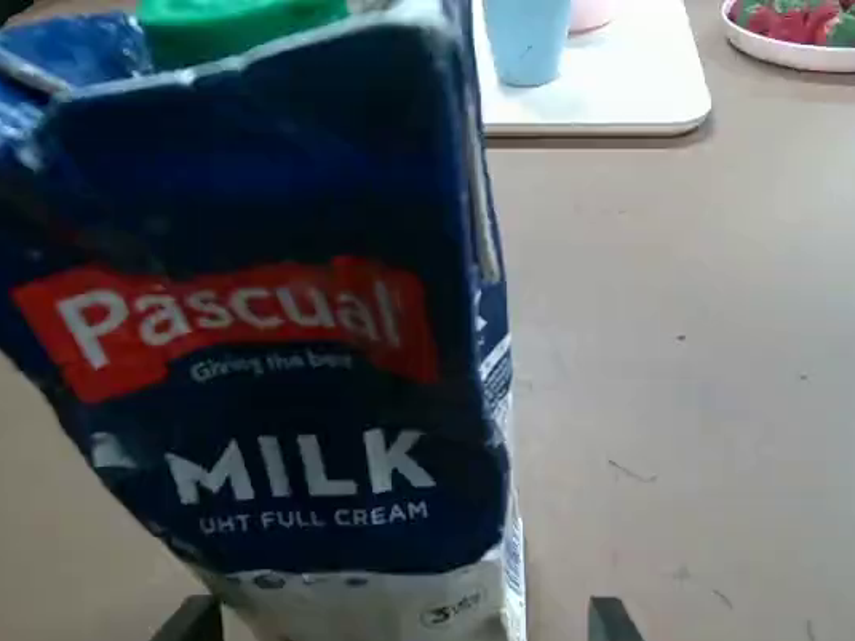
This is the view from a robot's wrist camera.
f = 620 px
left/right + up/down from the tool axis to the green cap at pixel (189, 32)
It needs 1.0 inches to the left and 4.3 inches up.
